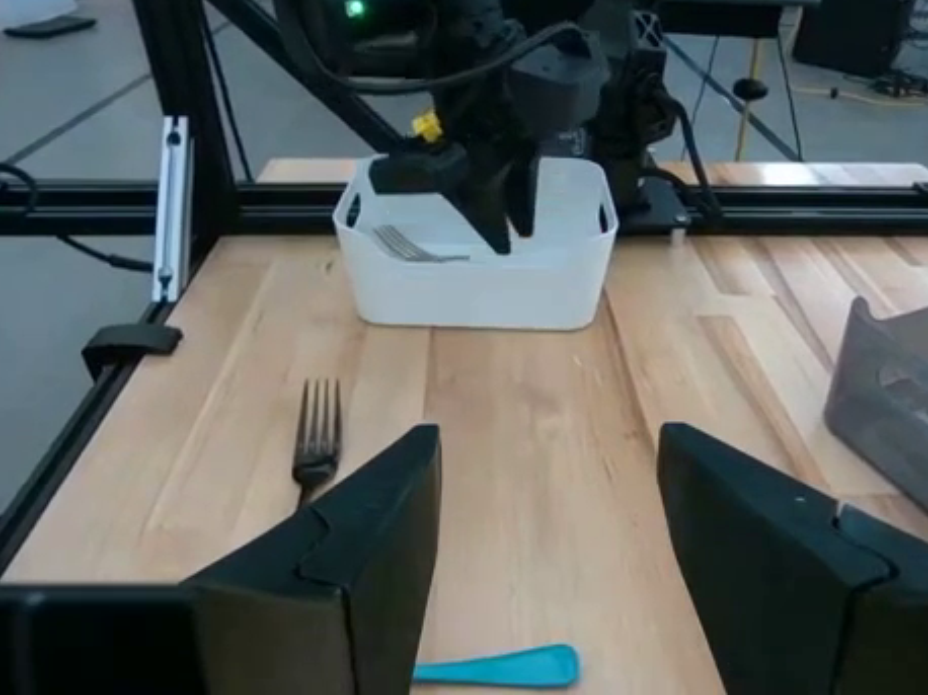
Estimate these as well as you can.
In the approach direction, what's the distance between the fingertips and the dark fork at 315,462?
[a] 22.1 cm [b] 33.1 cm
[a] 22.1 cm
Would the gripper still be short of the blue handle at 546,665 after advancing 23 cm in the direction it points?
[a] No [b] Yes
[a] No
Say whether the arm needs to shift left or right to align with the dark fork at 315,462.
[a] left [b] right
[a] left
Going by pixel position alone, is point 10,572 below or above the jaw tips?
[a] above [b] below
[b] below
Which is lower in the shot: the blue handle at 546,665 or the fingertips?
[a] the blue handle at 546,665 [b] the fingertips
[a] the blue handle at 546,665
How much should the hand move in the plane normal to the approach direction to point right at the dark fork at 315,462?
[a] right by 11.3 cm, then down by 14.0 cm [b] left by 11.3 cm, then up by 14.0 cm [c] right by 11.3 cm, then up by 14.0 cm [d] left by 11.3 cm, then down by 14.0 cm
[d] left by 11.3 cm, then down by 14.0 cm
